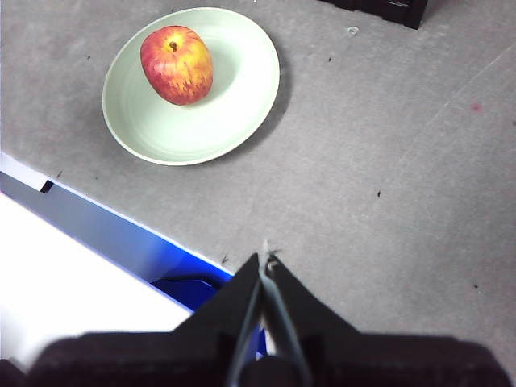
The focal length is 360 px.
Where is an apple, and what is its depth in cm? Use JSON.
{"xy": [174, 56], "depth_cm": 35.2}
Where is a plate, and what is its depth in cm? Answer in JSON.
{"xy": [162, 132], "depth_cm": 40.4}
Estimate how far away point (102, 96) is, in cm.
43.9
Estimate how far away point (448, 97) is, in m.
0.37
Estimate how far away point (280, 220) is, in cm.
35.8
